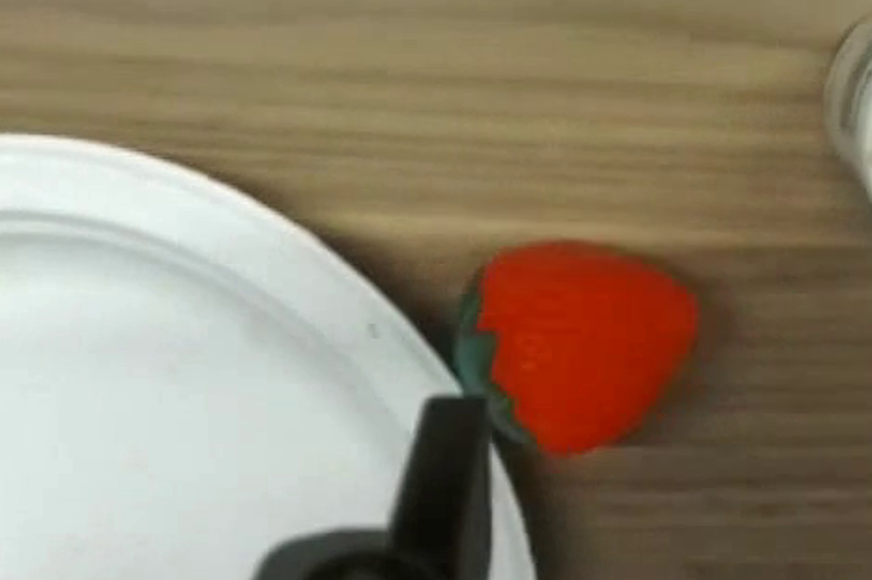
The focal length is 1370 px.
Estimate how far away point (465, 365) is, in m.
0.28
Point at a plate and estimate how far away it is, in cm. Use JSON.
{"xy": [10, 363], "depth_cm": 31.6}
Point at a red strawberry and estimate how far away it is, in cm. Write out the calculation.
Pixel: (575, 330)
Endpoints: (467, 292), (662, 390)
Apparent size = √((662 - 467)² + (390 - 292)²) = 218 px
Real size ≈ 4.4 cm
Depth = focal length · real size / apparent size = 1370 · 4.4 / 218 = 27.7 cm
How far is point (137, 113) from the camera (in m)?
0.30
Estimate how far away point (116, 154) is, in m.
0.28
